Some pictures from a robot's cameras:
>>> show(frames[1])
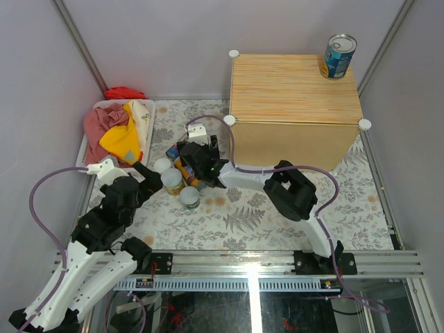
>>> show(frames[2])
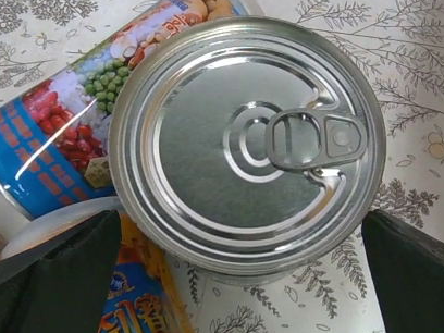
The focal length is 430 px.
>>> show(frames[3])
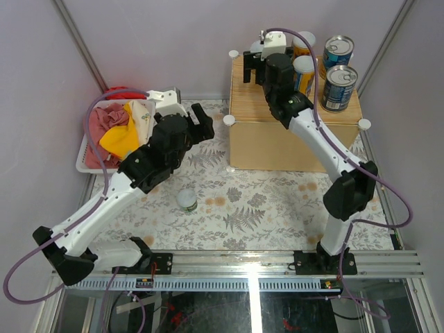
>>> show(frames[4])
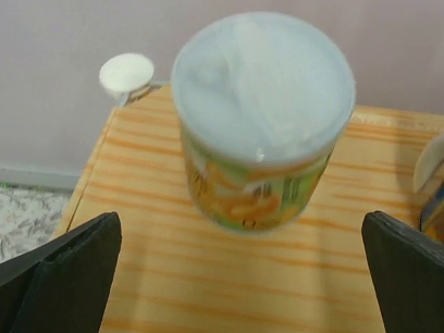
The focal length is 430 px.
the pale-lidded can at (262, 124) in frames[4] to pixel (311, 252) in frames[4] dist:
90 mm
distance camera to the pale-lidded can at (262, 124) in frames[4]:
160 mm
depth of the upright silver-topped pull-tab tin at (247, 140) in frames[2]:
135 mm
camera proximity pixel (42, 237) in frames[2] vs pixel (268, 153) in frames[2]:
pixel (268, 153) in frames[2]
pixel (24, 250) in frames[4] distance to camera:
552 mm
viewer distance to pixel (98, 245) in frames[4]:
130 mm
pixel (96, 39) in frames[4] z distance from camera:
420 mm
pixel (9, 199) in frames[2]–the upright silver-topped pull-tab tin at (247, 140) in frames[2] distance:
110 mm
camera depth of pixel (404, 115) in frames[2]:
247 mm
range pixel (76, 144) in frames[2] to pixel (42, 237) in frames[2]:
42 mm
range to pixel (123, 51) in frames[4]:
427 mm
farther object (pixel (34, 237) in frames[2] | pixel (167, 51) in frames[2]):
pixel (34, 237) in frames[2]
